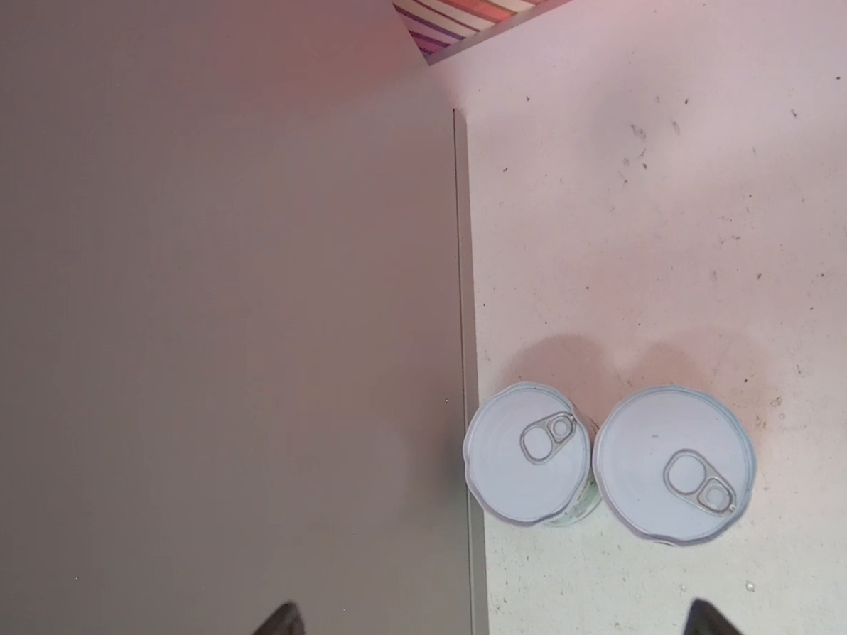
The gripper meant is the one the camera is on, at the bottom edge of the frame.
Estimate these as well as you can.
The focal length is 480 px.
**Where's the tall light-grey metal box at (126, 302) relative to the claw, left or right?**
left

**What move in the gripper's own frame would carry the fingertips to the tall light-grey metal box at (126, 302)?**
Left 9.8 cm, up 4.0 cm, forward 6.5 cm.

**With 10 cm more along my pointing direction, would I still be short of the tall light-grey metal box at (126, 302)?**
Nope.

